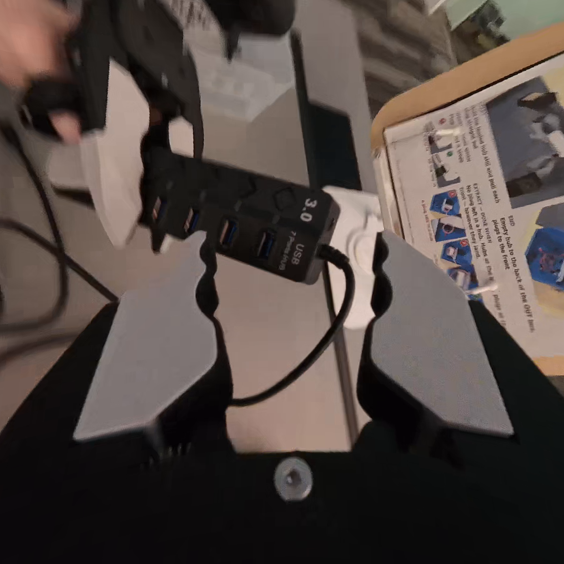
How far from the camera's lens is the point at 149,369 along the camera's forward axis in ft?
0.25

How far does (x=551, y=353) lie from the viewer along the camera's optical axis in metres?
0.30

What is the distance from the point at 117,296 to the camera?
350mm

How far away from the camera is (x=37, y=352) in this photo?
0.31 m

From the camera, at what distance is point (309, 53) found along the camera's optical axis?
1.833 ft

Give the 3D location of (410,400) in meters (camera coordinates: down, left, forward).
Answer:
(0.023, -0.026, 0.067)

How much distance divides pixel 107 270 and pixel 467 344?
0.35 metres

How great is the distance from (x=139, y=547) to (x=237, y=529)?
1.3 centimetres

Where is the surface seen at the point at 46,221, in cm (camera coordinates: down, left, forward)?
(-6.2, 22.8, 32.7)

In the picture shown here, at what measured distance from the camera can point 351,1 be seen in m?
1.93

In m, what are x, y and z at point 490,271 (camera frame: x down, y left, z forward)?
(-0.014, -0.217, 0.327)

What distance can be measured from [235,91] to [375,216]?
0.979ft

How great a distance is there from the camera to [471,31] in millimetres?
2900

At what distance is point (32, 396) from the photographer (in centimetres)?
7.2

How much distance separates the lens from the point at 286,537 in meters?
0.05

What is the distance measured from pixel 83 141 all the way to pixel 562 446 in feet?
0.68
